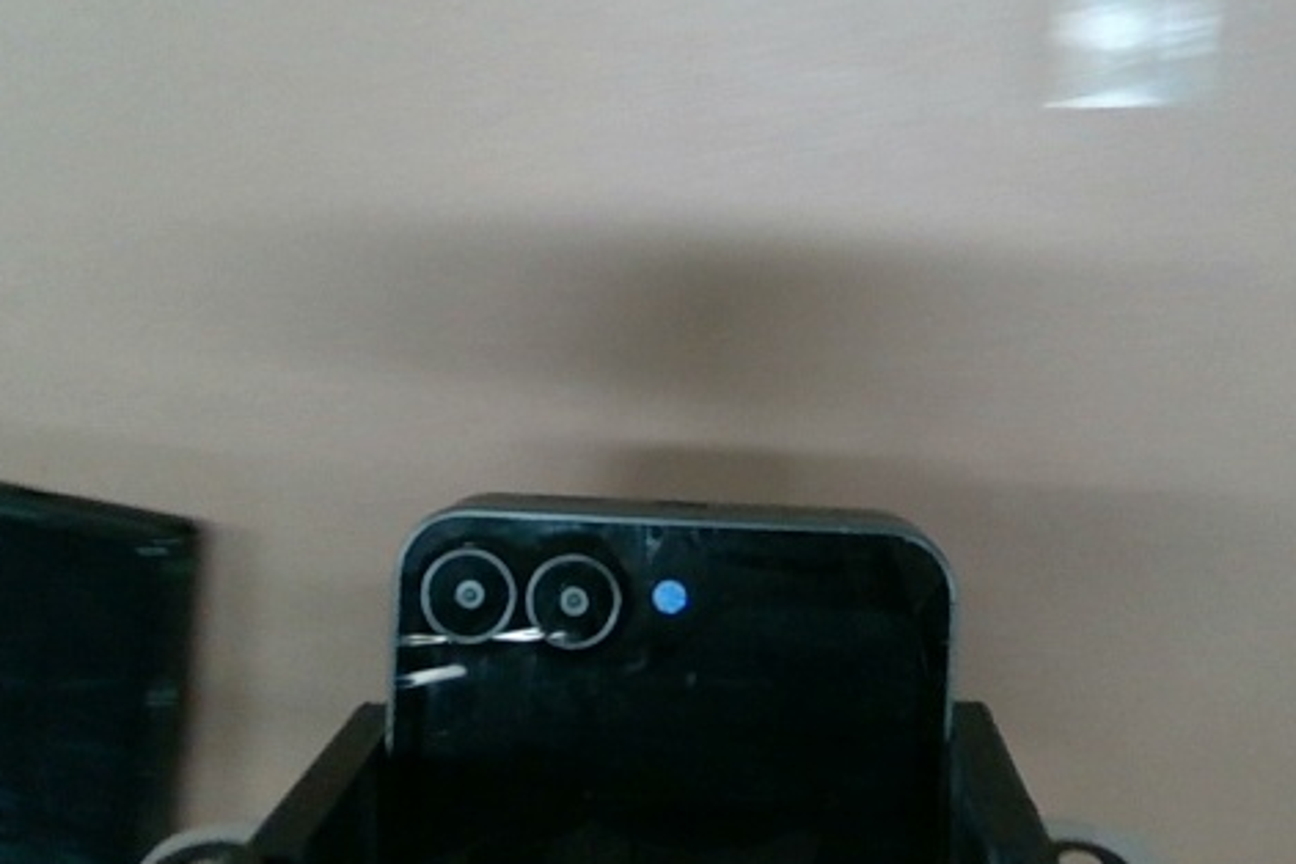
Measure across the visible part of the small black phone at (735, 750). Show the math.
True span: about 7.2 cm
Edges: (389, 739), (944, 757)
Apparent span = sqrt((944 - 389)^2 + (757 - 739)^2) = 555 px
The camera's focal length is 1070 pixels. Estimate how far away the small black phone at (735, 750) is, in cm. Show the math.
Depth = focal length * true span / apparent span = 1070 * 7.2 / 555 = 13.9 cm
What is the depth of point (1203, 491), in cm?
21.6
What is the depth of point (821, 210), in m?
0.210
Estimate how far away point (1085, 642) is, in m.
0.223
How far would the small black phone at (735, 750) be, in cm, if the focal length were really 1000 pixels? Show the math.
Depth = focal length * true span / apparent span = 1000 * 7.2 / 555 = 13.0 cm
